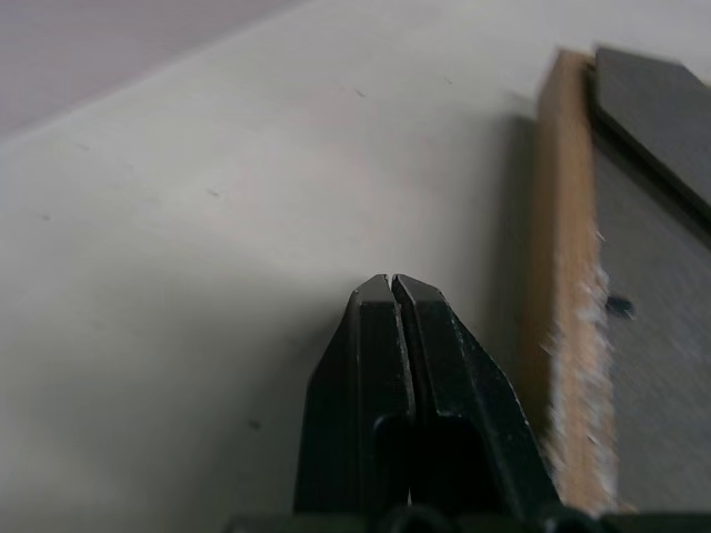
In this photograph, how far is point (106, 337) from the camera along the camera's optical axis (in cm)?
9.2

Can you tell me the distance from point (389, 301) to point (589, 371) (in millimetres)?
38

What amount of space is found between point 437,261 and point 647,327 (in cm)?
4.9

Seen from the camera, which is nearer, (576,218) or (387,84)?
(576,218)

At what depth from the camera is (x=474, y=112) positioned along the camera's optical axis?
0.162 metres

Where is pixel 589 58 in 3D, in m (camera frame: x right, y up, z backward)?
(0.082, 0.074, -0.152)

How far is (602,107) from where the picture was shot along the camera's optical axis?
0.433 feet

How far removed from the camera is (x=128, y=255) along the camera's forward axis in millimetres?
104

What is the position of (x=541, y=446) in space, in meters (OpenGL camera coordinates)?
(0.029, -0.028, -0.068)

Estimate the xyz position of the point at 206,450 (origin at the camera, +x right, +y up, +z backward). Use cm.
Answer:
(-2.8, -3.4, -8.0)

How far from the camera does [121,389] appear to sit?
86mm

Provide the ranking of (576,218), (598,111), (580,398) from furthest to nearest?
(598,111) → (576,218) → (580,398)

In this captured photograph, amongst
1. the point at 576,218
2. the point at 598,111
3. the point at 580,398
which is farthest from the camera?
the point at 598,111

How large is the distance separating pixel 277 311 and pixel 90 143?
0.079 m

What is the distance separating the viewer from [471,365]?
0.217 ft

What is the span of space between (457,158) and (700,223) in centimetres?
7.0

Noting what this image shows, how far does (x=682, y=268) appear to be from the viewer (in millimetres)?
108

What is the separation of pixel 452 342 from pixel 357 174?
7.7cm

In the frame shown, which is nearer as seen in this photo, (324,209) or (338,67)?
(324,209)

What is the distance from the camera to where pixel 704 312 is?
9.9 cm

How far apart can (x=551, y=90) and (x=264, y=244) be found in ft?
0.376

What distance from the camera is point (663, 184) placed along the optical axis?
126mm
